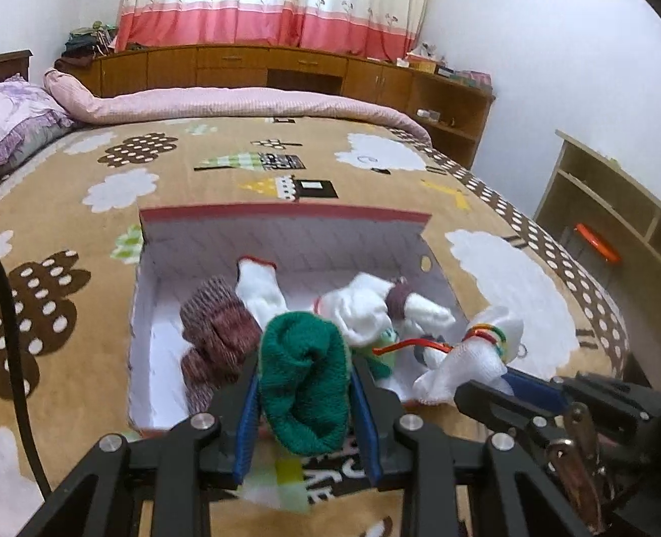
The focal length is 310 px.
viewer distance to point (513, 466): 5.5 cm
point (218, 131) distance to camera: 80.4 cm
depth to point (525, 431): 9.6 cm
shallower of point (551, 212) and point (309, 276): point (309, 276)
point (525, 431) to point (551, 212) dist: 144.9 cm
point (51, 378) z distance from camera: 18.0 cm
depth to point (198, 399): 17.9 cm
